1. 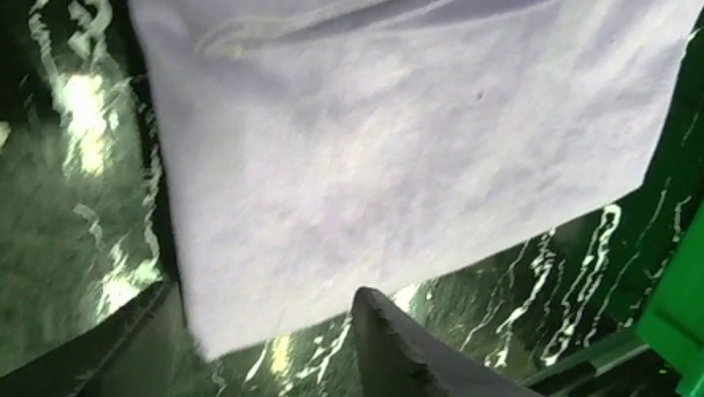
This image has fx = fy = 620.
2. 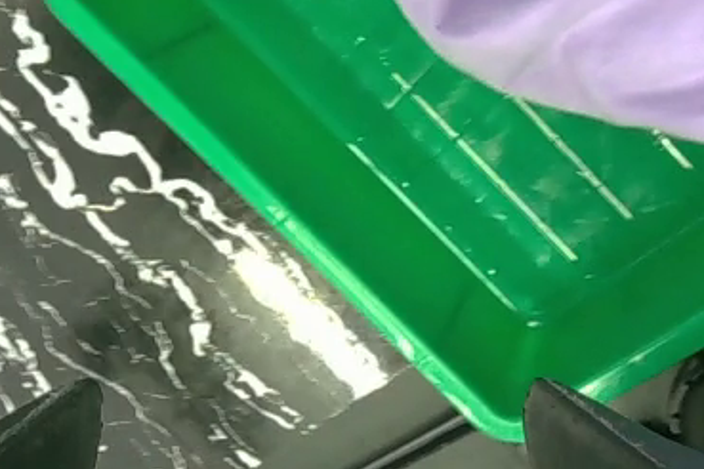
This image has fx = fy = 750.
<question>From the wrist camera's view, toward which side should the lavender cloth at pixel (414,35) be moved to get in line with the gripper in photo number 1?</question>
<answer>Left.</answer>
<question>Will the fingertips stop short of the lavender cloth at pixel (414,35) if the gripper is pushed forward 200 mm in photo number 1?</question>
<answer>No.</answer>
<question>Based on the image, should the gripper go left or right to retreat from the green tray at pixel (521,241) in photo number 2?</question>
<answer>Left.</answer>
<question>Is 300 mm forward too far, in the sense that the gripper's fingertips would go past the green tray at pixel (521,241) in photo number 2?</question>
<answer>Yes.</answer>
